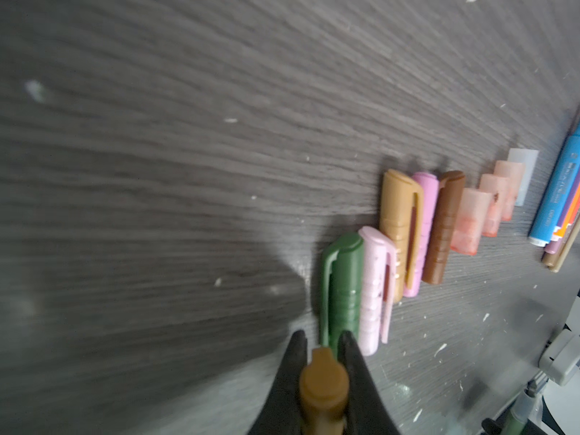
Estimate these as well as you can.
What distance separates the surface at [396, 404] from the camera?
around 0.170 metres
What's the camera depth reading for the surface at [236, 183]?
around 0.075 metres
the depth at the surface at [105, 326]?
around 0.072 metres
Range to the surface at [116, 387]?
around 0.078 metres
